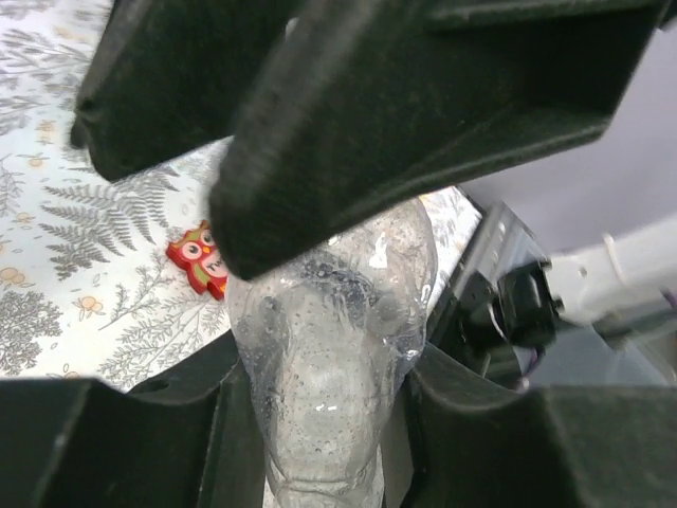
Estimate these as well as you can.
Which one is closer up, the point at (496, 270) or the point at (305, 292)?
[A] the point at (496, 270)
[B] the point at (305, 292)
B
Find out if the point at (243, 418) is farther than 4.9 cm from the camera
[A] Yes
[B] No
A
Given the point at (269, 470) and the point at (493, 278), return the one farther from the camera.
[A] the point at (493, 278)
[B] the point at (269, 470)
A
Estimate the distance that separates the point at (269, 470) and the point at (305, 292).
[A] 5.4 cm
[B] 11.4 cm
A
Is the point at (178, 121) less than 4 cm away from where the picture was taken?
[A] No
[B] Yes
A
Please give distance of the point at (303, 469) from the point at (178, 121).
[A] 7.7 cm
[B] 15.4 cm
A
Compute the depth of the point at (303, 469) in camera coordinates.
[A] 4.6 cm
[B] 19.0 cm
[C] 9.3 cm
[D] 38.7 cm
C
